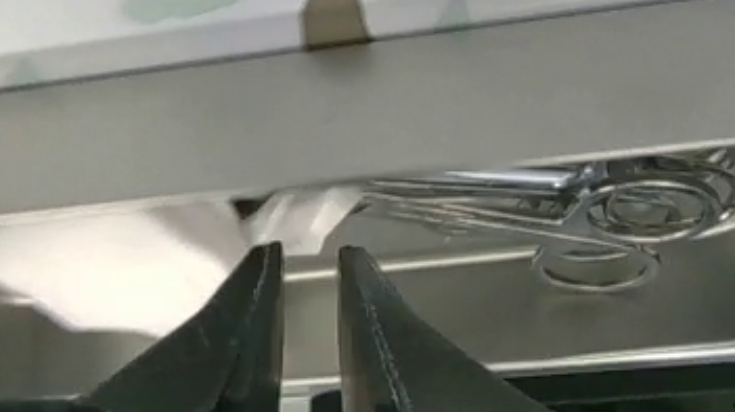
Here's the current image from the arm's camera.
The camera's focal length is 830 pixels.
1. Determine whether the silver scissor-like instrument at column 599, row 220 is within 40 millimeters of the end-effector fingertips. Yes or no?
no
